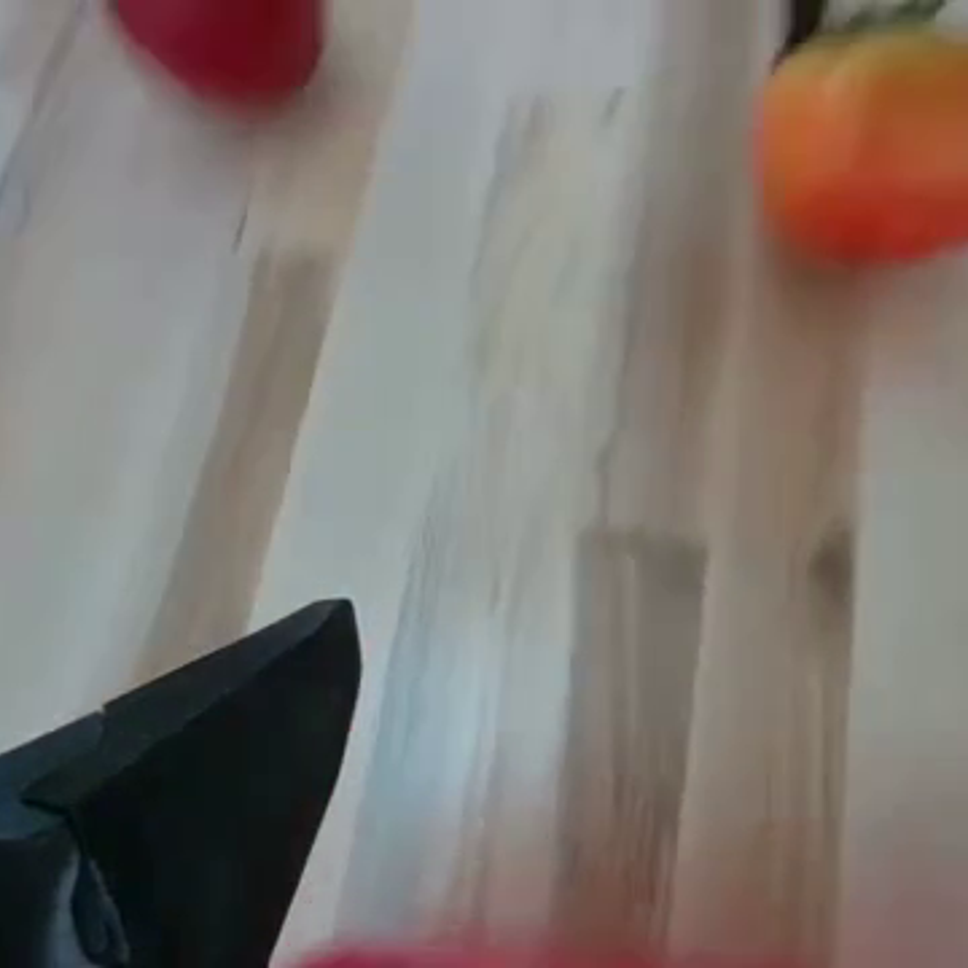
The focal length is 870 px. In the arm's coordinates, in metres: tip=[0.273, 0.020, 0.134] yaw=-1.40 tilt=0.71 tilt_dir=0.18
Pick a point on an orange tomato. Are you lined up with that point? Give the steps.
Orange tomato: pixel (888, 103)
Where the gripper would land if it went straight down: (642, 745)
Error right in the image ≈ 0.062 m
Error up in the image ≈ 0.147 m
Image right, in the arm's axes = (cos(yaw), sin(yaw)) = (cos(-1.40), sin(-1.40)) = (0.170, -0.985)
Image up, in the arm's axes = (-sin(yaw), cos(yaw)) = (0.985, 0.170)
Move = error right * image right + error up * image up = 0.062 * (0.170, -0.985) + 0.147 * (0.985, 0.170) = (0.155, -0.036) m
New position = tip + move = (0.273, 0.020) + (0.155, -0.036) = (0.428, -0.016) m
Length of the move = sqrt(0.155^2 + (-0.036)^2) = 0.159 m
Lined up (within 0.02 m)? 0.159 >= 0.02, so no
